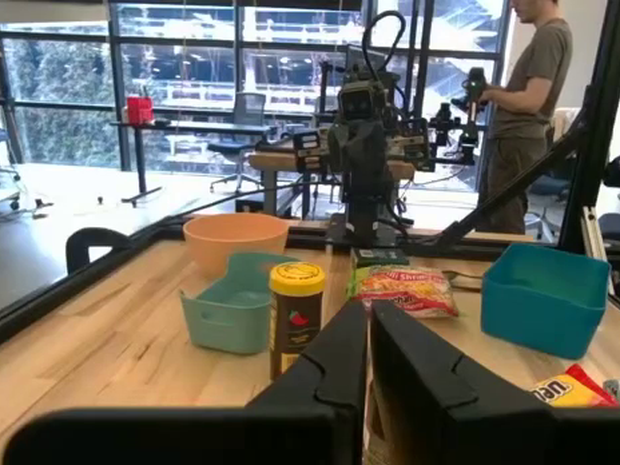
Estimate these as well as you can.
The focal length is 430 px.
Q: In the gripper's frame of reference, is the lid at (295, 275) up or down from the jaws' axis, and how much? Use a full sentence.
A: The up/down move of the end effector in its own frame that lines it up with the lid at (295, 275) is 9.5 cm down.
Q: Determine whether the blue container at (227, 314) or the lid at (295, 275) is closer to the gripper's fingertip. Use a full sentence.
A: Checking the blue container at (227, 314) against the lid at (295, 275), the one nearer my gripper is the lid.
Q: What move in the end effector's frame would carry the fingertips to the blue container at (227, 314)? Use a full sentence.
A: Using the gripper's own axes, the move from the fingertips to the blue container at (227, 314) is 11.4 cm left, 15.3 cm down and 27.6 cm forward.
